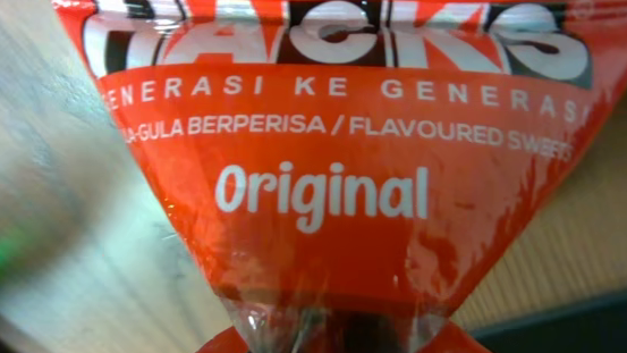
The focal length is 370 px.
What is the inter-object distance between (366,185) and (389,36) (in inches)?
1.67

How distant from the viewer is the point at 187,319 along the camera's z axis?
0.625 feet

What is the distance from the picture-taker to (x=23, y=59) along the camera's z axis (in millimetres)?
126

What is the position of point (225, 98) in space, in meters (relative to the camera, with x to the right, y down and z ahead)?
(-0.021, -0.019, 0.090)

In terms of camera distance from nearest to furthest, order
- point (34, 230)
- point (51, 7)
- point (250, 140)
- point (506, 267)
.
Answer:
1. point (250, 140)
2. point (51, 7)
3. point (506, 267)
4. point (34, 230)

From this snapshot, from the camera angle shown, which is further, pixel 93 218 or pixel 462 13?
pixel 93 218

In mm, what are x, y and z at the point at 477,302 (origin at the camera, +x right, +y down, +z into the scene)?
(72, 55, 158)

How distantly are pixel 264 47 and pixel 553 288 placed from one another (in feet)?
0.484

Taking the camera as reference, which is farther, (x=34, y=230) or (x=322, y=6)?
(x=34, y=230)

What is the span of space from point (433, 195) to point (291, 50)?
0.051 metres

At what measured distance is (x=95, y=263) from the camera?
6.98 inches

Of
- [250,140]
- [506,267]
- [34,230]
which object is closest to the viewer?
[250,140]

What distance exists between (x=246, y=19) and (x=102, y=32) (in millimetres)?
42

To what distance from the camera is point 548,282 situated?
14.7 centimetres

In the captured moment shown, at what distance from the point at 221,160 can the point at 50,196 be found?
0.118m

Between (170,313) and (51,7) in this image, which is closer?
(51,7)

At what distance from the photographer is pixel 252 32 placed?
99mm

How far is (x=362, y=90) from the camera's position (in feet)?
0.286

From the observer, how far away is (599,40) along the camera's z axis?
9.2cm

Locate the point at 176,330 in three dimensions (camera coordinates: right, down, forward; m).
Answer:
(-0.073, 0.082, 0.197)

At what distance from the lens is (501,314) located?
0.526 feet

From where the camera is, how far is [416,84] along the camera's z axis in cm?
8.6
